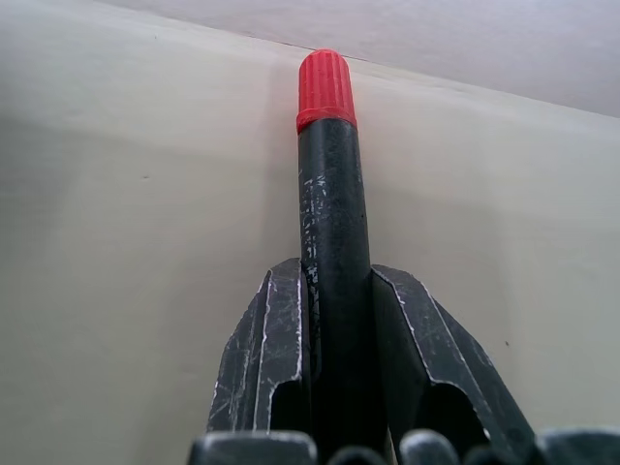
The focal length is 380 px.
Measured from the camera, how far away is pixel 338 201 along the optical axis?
0.095 m

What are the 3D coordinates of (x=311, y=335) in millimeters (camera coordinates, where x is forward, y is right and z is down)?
(82, 1, 22)

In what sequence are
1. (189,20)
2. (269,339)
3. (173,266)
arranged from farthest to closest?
(189,20) → (173,266) → (269,339)

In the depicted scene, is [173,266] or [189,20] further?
[189,20]

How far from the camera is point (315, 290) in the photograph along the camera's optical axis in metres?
0.086

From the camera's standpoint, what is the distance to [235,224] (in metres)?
0.106

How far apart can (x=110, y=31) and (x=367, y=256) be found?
11.3 cm

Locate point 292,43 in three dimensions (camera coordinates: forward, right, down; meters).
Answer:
(0.142, -0.005, -0.071)

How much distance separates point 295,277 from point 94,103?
0.275 ft

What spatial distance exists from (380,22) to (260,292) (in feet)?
0.443

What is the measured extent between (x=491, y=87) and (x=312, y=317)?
0.131 meters

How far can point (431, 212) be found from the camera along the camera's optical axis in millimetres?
119

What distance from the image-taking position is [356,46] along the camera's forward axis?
0.489 feet

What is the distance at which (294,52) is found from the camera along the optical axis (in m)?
0.140

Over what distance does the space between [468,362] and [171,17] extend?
0.141 metres

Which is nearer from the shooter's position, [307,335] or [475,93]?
[307,335]

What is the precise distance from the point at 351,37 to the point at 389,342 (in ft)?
0.412

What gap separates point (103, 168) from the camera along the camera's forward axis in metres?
0.106

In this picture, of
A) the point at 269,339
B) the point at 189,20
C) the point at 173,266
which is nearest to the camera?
the point at 269,339

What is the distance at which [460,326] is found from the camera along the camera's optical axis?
0.069 meters

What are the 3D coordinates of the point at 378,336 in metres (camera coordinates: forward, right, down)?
(0.082, 0.016, 0.022)

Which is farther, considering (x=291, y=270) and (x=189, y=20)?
(x=189, y=20)

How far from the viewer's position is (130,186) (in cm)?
10.5
